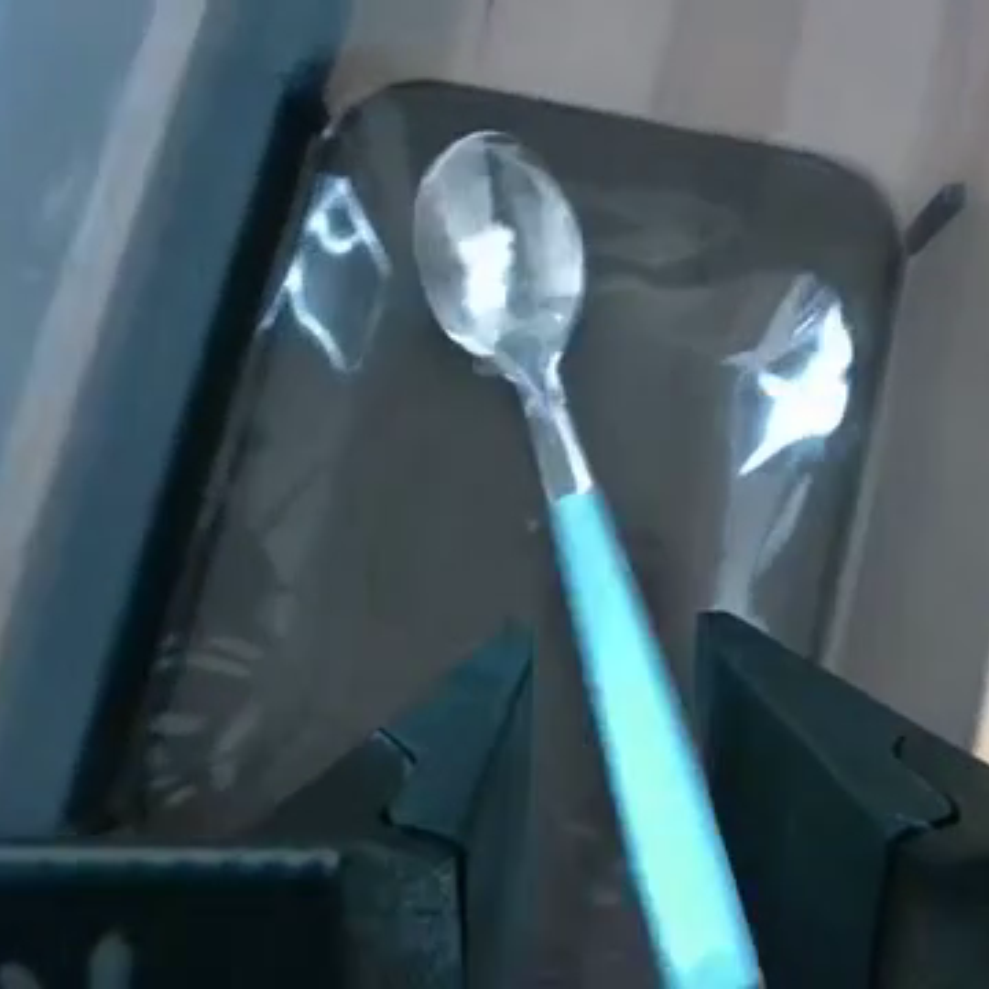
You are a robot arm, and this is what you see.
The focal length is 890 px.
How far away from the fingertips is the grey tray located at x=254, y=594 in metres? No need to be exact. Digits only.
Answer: 0.09
